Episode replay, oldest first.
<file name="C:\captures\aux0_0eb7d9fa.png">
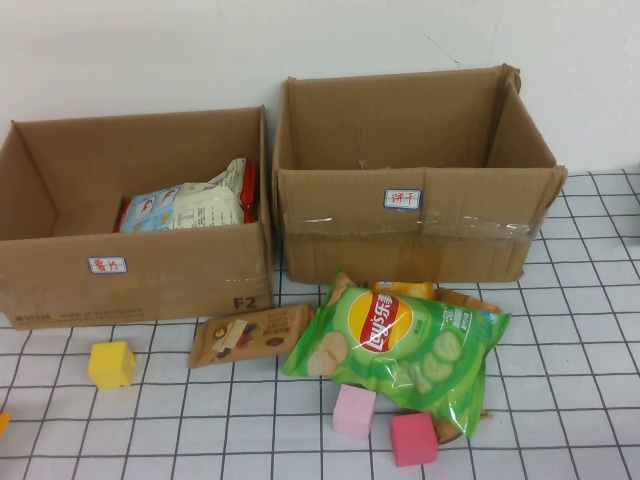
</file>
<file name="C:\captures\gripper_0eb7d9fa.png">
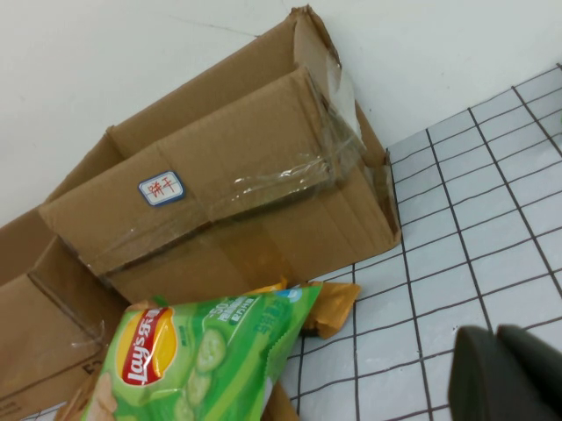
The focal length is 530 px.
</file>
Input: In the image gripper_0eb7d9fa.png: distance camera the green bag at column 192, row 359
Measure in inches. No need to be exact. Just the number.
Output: 15
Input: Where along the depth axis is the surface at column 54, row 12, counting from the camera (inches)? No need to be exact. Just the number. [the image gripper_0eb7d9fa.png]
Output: 22
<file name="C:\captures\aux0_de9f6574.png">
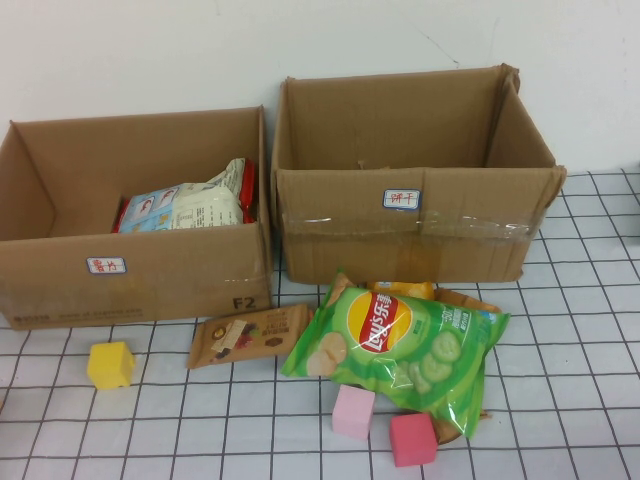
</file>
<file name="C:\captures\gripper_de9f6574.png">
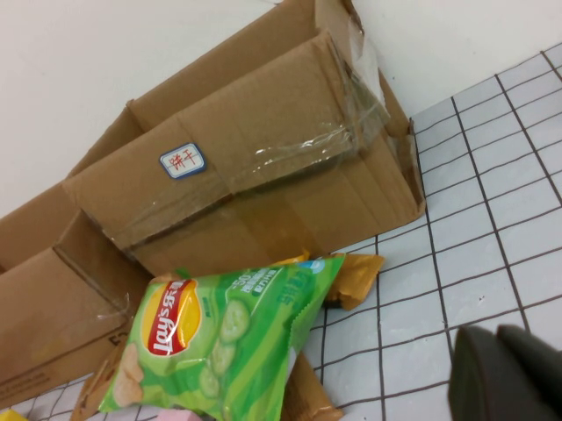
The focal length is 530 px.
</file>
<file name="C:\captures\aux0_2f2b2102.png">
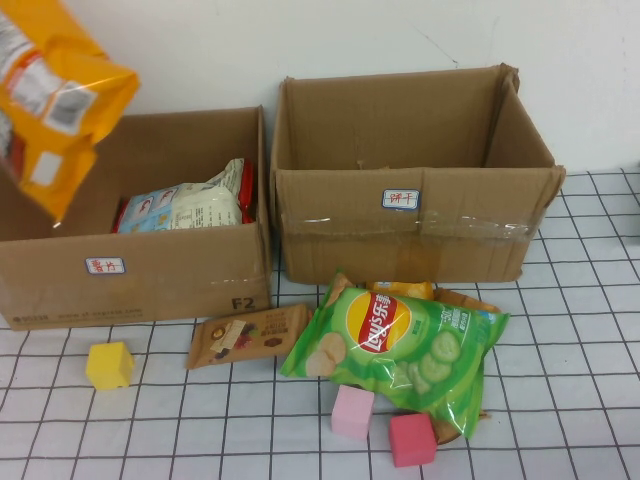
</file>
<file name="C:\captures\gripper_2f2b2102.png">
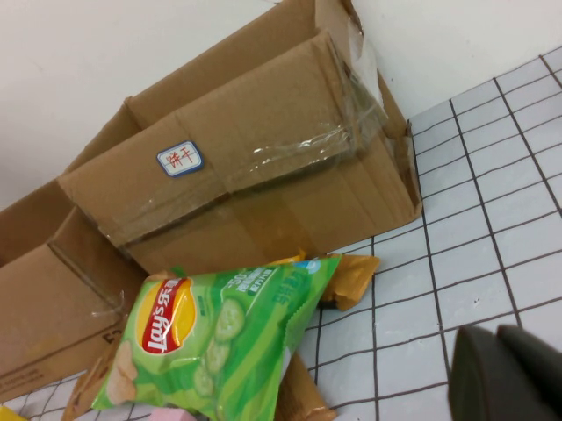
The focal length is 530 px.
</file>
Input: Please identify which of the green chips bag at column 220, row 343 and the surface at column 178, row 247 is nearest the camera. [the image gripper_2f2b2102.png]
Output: green chips bag at column 220, row 343
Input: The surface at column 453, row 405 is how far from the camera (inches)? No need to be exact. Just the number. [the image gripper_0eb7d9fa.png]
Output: 5
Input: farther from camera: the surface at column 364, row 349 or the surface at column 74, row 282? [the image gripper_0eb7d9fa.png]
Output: surface at column 74, row 282
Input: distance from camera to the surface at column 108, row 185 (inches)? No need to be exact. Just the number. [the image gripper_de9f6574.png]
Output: 18
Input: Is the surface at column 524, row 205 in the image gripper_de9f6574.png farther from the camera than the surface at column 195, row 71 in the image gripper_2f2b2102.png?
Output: Nope.
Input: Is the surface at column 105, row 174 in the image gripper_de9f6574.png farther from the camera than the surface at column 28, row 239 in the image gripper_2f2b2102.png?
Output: Nope.
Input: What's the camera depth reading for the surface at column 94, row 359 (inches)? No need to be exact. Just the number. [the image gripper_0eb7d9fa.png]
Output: 20
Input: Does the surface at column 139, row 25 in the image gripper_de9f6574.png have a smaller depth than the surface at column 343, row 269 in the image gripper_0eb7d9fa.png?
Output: Nope.
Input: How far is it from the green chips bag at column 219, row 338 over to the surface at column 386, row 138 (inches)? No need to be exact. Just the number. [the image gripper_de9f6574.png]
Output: 10
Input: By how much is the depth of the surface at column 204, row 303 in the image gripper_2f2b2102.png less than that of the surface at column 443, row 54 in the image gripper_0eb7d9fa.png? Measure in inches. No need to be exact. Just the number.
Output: 7
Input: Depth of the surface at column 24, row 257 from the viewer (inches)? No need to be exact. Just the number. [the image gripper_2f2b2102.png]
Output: 19
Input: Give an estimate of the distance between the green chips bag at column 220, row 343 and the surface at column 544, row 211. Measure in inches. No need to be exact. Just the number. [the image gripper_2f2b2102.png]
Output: 10
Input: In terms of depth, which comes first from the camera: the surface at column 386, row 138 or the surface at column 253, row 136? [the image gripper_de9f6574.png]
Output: surface at column 253, row 136
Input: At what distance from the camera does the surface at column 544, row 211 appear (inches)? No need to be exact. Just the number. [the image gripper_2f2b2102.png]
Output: 16
